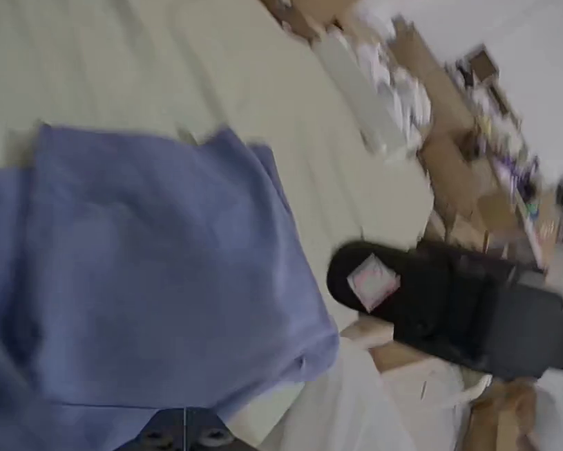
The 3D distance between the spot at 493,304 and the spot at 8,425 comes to 19.2 cm.
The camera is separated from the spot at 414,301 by 16.3 cm.
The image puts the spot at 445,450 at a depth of 184.0 cm.
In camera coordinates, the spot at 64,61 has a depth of 22.1 cm.
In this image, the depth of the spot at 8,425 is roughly 11.1 cm.
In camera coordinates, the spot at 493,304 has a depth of 13.9 cm.
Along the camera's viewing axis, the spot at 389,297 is 17.0 cm out.
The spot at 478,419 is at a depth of 217.0 cm.
